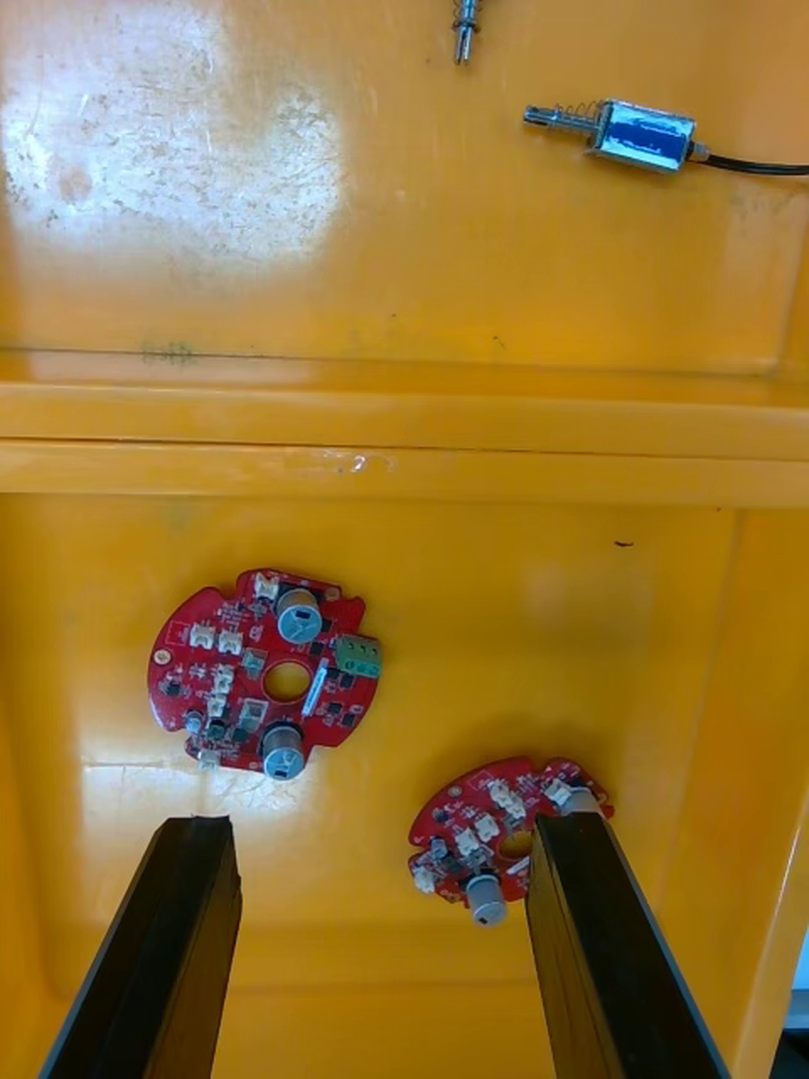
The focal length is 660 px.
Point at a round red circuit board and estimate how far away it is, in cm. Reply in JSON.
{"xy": [211, 668], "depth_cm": 26.0}
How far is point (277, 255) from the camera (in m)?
0.23
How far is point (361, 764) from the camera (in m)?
0.29
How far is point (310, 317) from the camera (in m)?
0.24
